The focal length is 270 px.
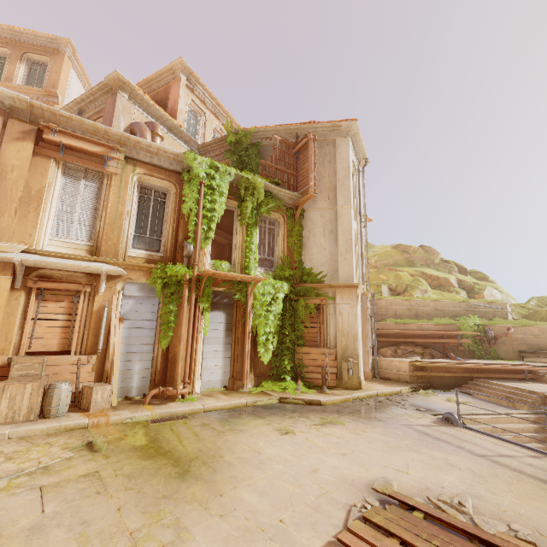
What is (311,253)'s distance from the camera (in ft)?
43.9

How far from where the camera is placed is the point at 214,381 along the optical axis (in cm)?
1067

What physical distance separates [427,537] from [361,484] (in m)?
1.45

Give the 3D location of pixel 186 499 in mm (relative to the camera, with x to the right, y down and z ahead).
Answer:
(-1322, 3445, 4168)

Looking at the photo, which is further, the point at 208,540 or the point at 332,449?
the point at 332,449

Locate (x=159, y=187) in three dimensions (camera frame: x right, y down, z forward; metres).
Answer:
(-4.48, -3.38, 10.75)

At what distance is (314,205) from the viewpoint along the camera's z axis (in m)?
13.9

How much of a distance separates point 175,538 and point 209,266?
8.83 metres

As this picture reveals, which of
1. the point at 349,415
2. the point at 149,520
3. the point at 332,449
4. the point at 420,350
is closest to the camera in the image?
the point at 149,520

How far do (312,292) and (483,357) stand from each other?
11.0 m

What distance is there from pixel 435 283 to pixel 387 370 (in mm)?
15697

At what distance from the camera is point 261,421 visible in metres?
7.75

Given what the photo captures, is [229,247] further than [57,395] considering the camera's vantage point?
Yes

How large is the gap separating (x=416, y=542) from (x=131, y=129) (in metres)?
15.6

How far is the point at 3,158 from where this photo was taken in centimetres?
798

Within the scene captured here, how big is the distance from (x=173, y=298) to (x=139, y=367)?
8.33 feet

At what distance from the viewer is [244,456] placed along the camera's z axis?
221 inches

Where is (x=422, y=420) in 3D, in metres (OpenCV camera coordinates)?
(4.52, 4.44, 8.28)

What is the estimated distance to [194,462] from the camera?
530 centimetres

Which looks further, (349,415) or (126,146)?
(126,146)

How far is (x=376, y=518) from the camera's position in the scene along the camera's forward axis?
12.1ft

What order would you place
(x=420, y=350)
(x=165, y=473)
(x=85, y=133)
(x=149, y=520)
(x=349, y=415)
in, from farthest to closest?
(x=420, y=350), (x=85, y=133), (x=349, y=415), (x=165, y=473), (x=149, y=520)

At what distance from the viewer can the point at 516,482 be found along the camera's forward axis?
4.90m
